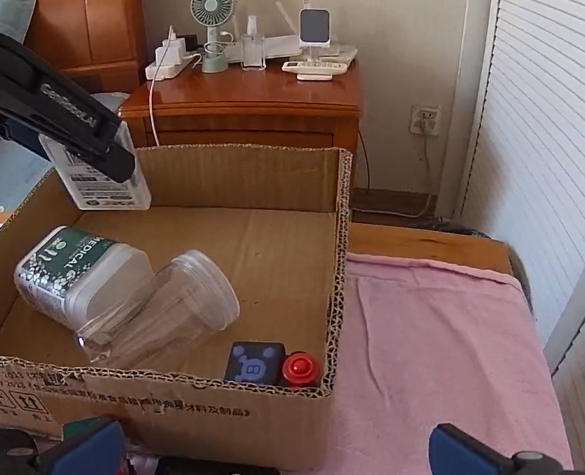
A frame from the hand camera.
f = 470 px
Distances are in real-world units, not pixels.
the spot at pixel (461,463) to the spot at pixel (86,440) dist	10 centimetres
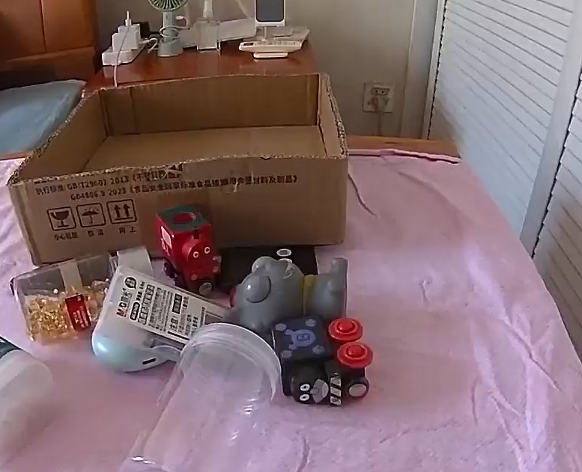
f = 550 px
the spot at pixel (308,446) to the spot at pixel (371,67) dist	136 centimetres
